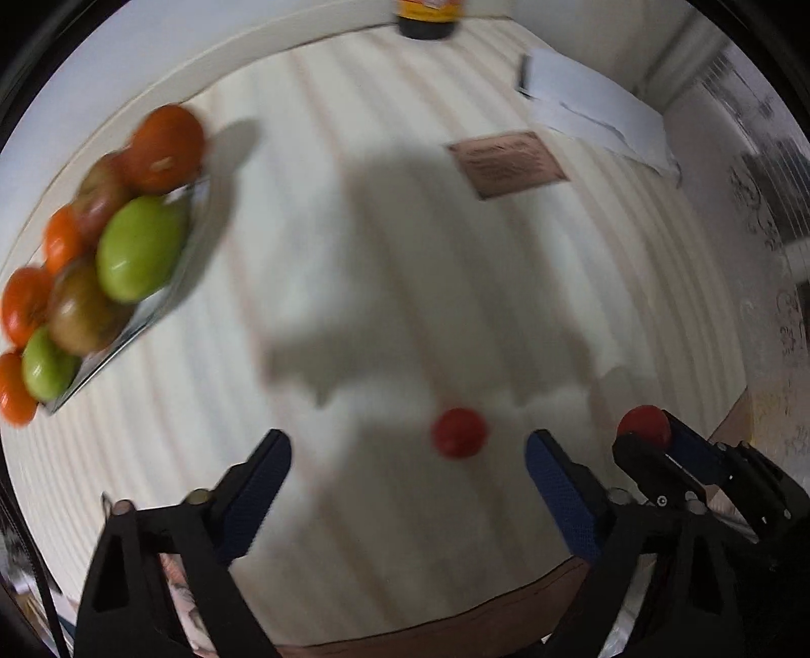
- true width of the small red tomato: 1 inch
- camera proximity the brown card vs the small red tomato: the small red tomato
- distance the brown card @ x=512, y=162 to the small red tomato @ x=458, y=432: 7 inches
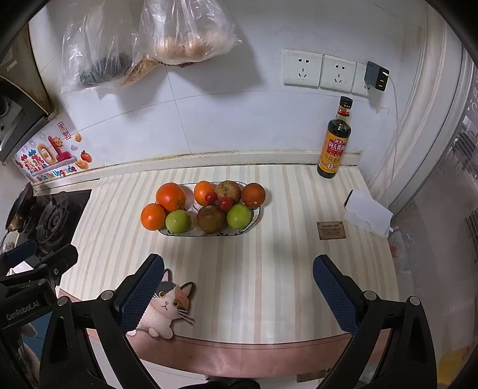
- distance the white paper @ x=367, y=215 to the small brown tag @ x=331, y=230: 5 inches
